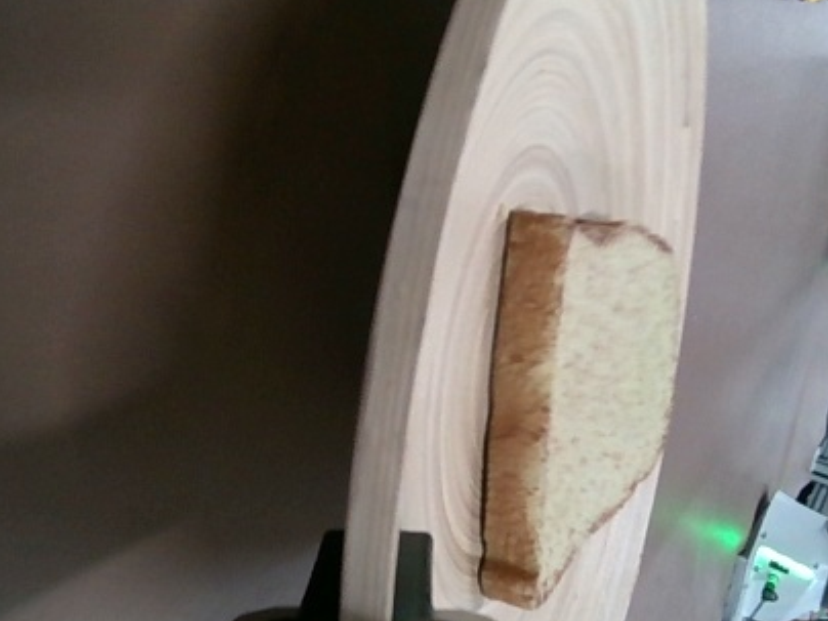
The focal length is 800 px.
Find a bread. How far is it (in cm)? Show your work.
Position in the image: (589, 318)
Edges: (558, 578), (600, 222)
Span in the image = sqrt((600 - 558)^2 + (578 - 222)^2) = 358 px
Physical span ≈ 10.9 cm
Depth = focal length * physical span / span in the image = 800 * 10.9 / 358 = 24.4 cm
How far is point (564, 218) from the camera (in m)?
0.218
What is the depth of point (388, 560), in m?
0.113
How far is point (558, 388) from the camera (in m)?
0.225
